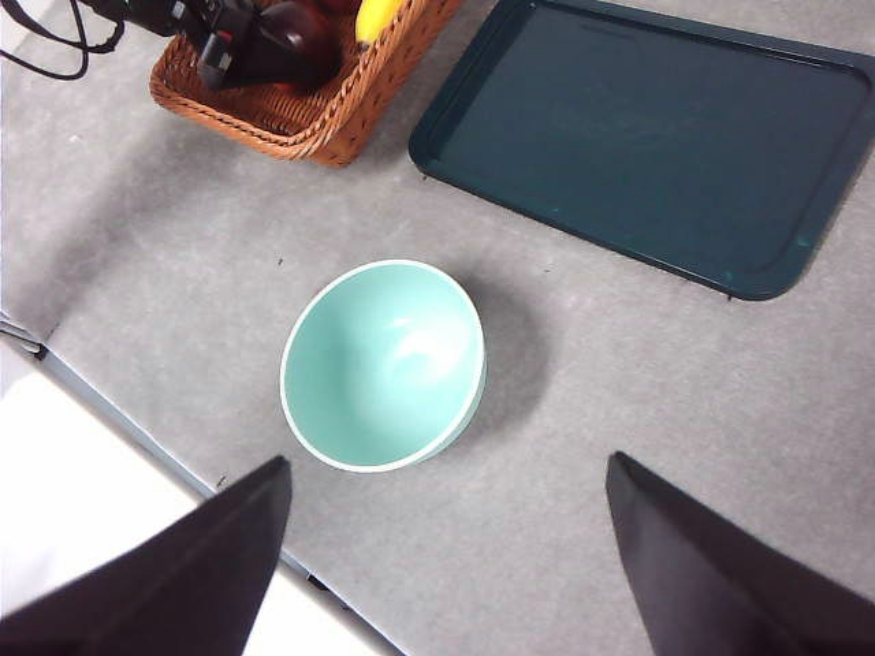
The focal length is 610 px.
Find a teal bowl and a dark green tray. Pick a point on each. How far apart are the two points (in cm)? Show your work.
Teal bowl: at (384, 358), depth ≈ 39.0 cm
Dark green tray: at (697, 149), depth ≈ 37.2 cm
Difference in the image plane ≈ 22.9 cm
Depth difference = 39.0 - 37.2 = 1.8 cm
Distance = √(difference in the image plane² + depth difference²) = √(22.9² + 1.8²) = 23.0 cm
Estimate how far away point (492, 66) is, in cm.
44.9
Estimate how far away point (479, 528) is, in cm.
34.0
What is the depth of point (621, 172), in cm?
38.4
